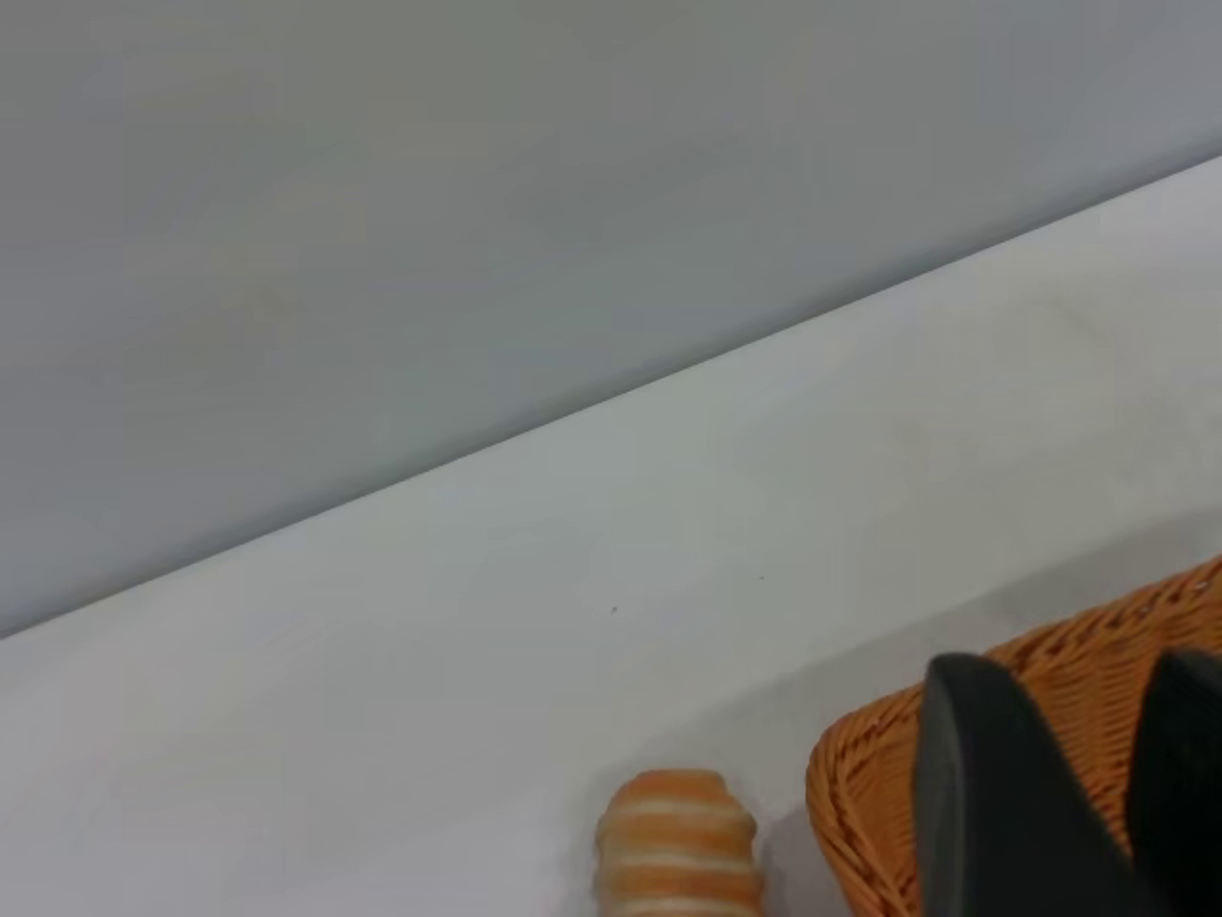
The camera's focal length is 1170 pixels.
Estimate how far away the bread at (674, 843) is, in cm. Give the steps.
Actual size ≈ 6.0 cm
Endpoints: (596, 843), (753, 843)
Size in pixels = 753 - 596 = 157 px
Depth = focal length × actual size / size in pixels = 1170 × 6.0 / 157 = 44.7 cm
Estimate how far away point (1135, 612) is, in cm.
43.4
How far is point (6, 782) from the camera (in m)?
0.508
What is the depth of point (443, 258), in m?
0.543
